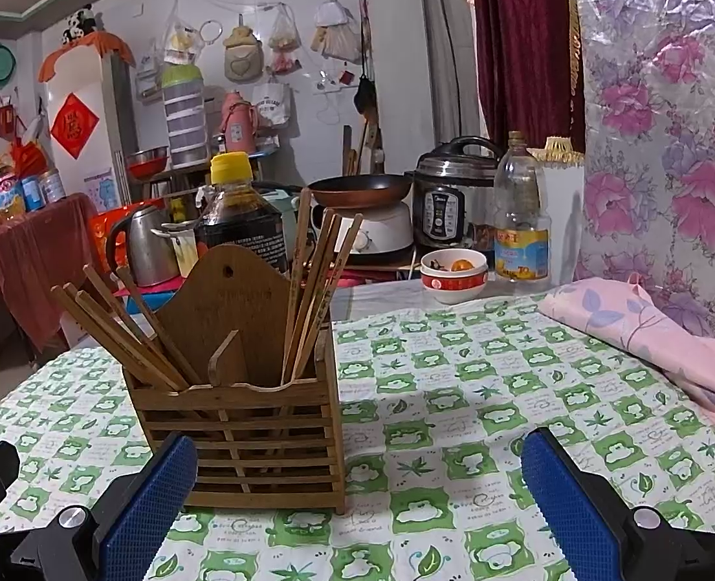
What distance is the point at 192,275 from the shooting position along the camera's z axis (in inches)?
11.08

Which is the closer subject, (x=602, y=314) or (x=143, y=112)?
(x=602, y=314)

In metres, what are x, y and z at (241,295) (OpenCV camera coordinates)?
(-0.086, 0.003, 0.285)

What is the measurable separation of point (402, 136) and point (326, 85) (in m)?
0.57

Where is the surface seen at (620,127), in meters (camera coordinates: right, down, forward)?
(0.388, -0.251, 0.464)

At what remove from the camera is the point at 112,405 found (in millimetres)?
431

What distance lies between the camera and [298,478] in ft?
0.85

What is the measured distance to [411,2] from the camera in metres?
1.83

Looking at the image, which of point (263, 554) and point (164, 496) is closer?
point (164, 496)

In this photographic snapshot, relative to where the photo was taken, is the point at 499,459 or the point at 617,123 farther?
the point at 617,123

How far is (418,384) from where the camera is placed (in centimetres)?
43.2

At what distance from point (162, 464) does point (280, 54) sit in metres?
2.56

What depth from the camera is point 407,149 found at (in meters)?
2.20

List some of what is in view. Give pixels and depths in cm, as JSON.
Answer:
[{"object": "slatted wooden holder", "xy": [255, 425], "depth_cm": 24.5}]

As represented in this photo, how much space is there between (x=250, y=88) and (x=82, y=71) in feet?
3.73

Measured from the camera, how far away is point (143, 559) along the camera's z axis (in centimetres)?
6.4

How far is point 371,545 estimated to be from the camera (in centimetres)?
23.4

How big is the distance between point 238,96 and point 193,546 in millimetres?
2181
